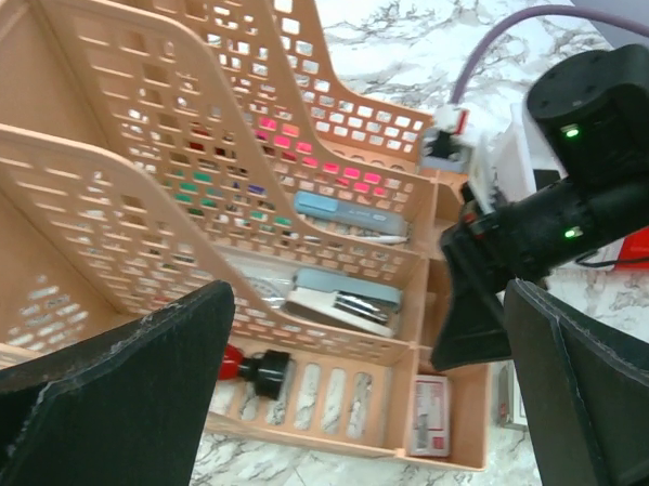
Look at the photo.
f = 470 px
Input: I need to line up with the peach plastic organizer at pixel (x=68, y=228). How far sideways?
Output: That's 0.179 metres to the left.
